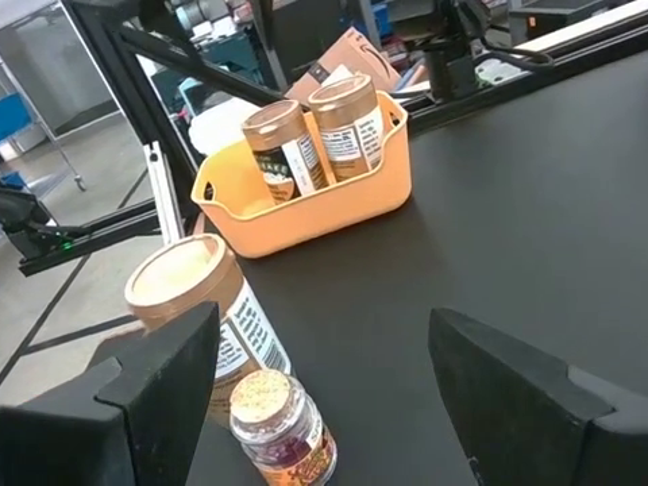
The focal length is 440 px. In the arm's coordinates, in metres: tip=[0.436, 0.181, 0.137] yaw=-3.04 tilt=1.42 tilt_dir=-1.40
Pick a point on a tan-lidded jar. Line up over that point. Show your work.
Tan-lidded jar: pixel (191, 292)
Going straight down, the gripper lands: below the image
Gap right in the image ~ -0.074 m
Gap up in the image ~ 0.084 m
Image right, in the arm's axes = (cos(yaw), sin(yaw)) = (cos(-3.04), sin(-3.04)) = (-0.995, -0.101)
Image up, in the arm's axes = (-sin(yaw), cos(yaw)) = (0.101, -0.995)
Move = gap right * image right + gap up * image up = -0.074 * (-0.995, -0.101) + 0.084 * (0.101, -0.995) = (0.082, -0.076) m
New position = tip + move = (0.436, 0.181) + (0.082, -0.076) = (0.518, 0.105) m
Length of the move = sqrt(0.082**2 + (-0.076)**2) = 0.112 m
Lined up to begin with (within 0.02 m)? 0.112 >= 0.02, so no
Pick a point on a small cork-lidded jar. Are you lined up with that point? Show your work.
Small cork-lidded jar: pixel (278, 419)
Going straight down, the gripper lands: below the image
Gap right in the image ~ -0.054 m
Gap up in the image ~ 0.046 m
Image right, in the arm's axes = (cos(yaw), sin(yaw)) = (cos(-3.04), sin(-3.04)) = (-0.995, -0.101)
Image up, in the arm's axes = (-sin(yaw), cos(yaw)) = (0.101, -0.995)
Move = gap right * image right + gap up * image up = -0.054 * (-0.995, -0.101) + 0.046 * (0.101, -0.995) = (0.058, -0.040) m
New position = tip + move = (0.436, 0.181) + (0.058, -0.040) = (0.494, 0.141) m
Length of the move = sqrt(0.058**2 + (-0.040)**2) = 0.070 m
Lined up (within 0.02 m)? 0.070 >= 0.02, so no
